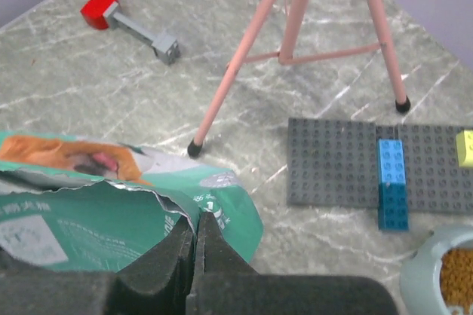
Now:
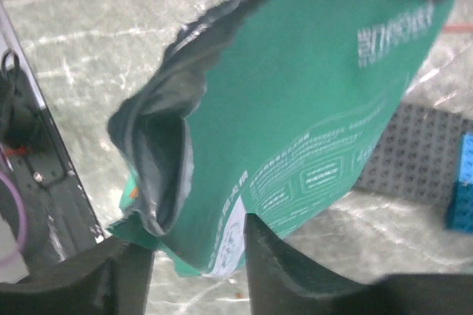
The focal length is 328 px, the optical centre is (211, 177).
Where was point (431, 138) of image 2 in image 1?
[351, 147]
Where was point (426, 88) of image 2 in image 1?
[342, 103]
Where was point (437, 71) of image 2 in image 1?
[348, 87]
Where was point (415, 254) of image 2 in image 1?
[359, 256]
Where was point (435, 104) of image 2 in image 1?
[352, 116]
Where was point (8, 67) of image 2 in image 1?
out of view
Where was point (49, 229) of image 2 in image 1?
hidden
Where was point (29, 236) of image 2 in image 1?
out of view
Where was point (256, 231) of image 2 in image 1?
on the gripper
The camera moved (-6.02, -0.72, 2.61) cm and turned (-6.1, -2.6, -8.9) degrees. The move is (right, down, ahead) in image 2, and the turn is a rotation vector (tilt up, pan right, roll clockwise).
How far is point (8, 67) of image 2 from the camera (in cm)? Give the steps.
Same point in image 1: out of view, so can't triangulate
Depth ≈ 50.6 cm
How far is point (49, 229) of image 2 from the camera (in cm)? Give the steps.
Same point in image 1: hidden, so can't triangulate
Depth ≈ 47.2 cm
